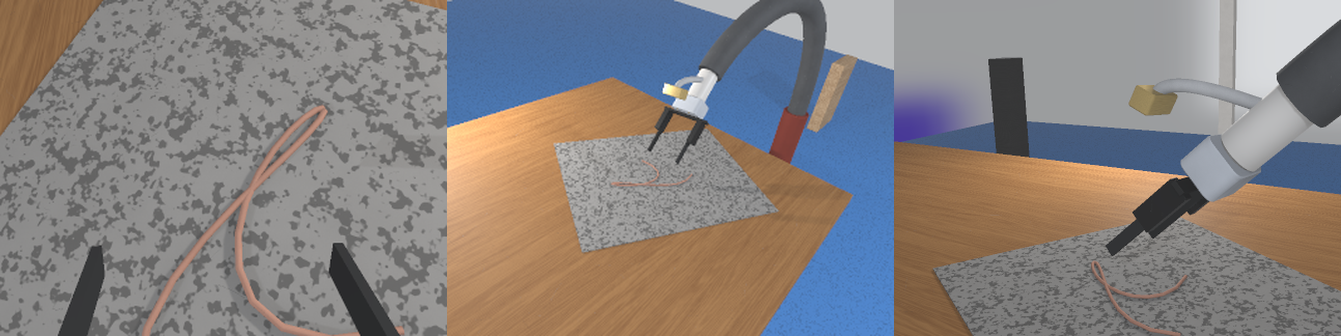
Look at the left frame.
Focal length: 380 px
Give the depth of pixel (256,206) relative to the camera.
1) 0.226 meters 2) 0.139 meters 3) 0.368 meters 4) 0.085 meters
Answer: 1) 0.226 meters
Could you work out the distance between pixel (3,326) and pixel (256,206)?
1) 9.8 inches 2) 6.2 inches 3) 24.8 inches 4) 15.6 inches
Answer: 2) 6.2 inches
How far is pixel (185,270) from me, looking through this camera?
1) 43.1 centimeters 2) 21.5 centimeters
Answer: 2) 21.5 centimeters
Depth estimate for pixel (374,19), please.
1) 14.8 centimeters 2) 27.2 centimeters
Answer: 2) 27.2 centimeters
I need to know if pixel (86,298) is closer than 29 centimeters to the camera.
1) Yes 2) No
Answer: 1) Yes
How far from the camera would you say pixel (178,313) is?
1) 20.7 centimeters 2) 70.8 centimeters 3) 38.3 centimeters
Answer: 1) 20.7 centimeters
